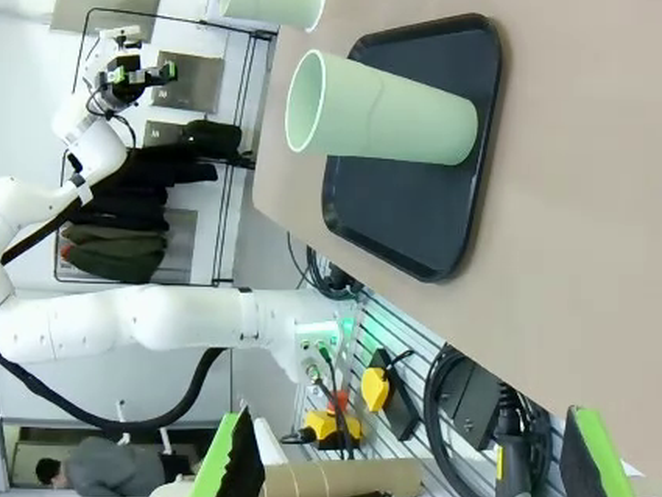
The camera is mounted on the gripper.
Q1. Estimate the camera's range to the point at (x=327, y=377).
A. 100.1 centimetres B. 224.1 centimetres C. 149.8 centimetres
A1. A.

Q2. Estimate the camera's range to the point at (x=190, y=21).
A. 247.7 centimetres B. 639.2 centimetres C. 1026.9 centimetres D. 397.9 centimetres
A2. D.

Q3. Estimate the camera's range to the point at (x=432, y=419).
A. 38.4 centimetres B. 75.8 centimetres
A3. B.

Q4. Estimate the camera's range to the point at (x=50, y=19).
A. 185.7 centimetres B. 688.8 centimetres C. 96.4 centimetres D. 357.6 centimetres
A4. D.

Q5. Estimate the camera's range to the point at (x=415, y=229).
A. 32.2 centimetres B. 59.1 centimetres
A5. B.

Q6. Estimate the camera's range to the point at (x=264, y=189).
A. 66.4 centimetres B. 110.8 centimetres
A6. B.

